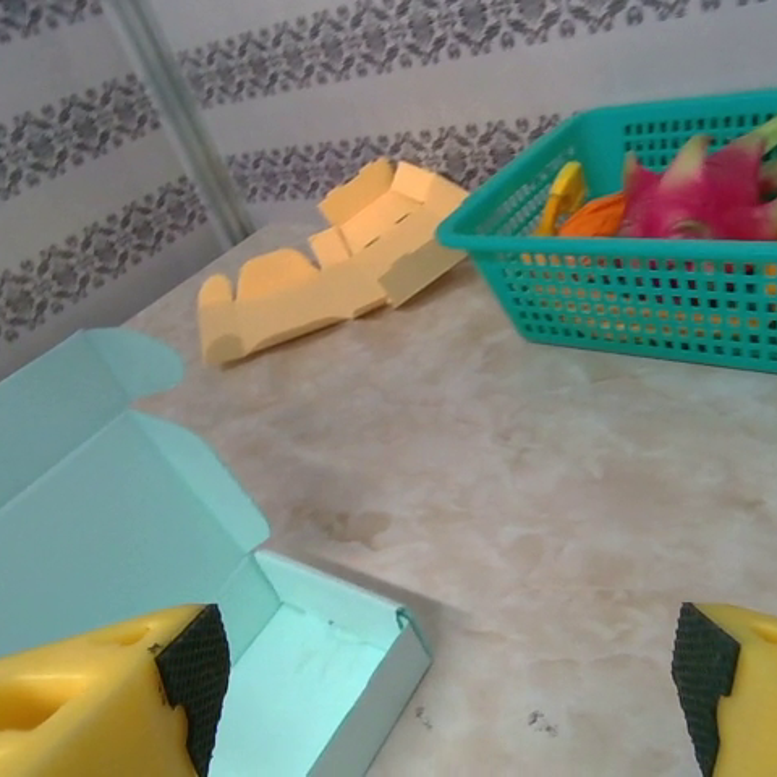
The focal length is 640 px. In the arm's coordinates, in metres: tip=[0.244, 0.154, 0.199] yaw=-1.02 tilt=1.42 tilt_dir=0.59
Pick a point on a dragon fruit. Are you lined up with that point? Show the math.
Dragon fruit: at (716, 191)
Spot straight below the gripper: below the picture
Offset right in the picture: about 0.155 m
Offset up in the picture: about 0.350 m
Picture right, in the arm's axes = (cos(yaw), sin(yaw)) = (cos(-1.02), sin(-1.02)) = (0.523, -0.852)
Picture up, in the arm's axes = (-sin(yaw), cos(yaw)) = (0.852, 0.523)
Move = offset right * picture right + offset up * picture up = 0.155 * (0.523, -0.852) + 0.350 * (0.852, 0.523) = (0.379, 0.051) m
New position = tip + move = (0.244, 0.154) + (0.379, 0.051) = (0.623, 0.205) m
Length of the move = sqrt(0.379^2 + 0.051^2) = 0.382 m
Lined up (within 0.02 m)? 0.382 >= 0.02, so no
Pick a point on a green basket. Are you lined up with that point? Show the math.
Green basket: at (708, 308)
Spot straight below the gripper: below the picture
Offset right in the picture: about 0.124 m
Offset up in the picture: about 0.279 m
Picture right, in the arm's axes = (cos(yaw), sin(yaw)) = (cos(-1.02), sin(-1.02)) = (0.523, -0.852)
Picture up, in the arm's axes = (-sin(yaw), cos(yaw)) = (0.852, 0.523)
Move = offset right * picture right + offset up * picture up = 0.124 * (0.523, -0.852) + 0.279 * (0.852, 0.523) = (0.303, 0.040) m
New position = tip + move = (0.244, 0.154) + (0.303, 0.040) = (0.547, 0.194) m
Length of the move = sqrt(0.303^2 + 0.040^2) = 0.306 m
Lined up (within 0.02 m)? 0.306 >= 0.02, so no
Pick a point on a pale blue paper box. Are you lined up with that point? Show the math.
Pale blue paper box: at (76, 502)
Spot straight below the gripper: below the picture
Offset right in the picture: about -0.177 m
Offset up in the picture: about 0.136 m
Picture right, in the arm's axes = (cos(yaw), sin(yaw)) = (cos(-1.02), sin(-1.02)) = (0.523, -0.852)
Picture up, in the arm's axes = (-sin(yaw), cos(yaw)) = (0.852, 0.523)
Move = offset right * picture right + offset up * picture up = -0.177 * (0.523, -0.852) + 0.136 * (0.852, 0.523) = (0.023, 0.222) m
New position = tip + move = (0.244, 0.154) + (0.023, 0.222) = (0.267, 0.376) m
Length of the move = sqrt(0.023^2 + 0.222^2) = 0.223 m
Lined up (within 0.02 m)? 0.223 >= 0.02, so no
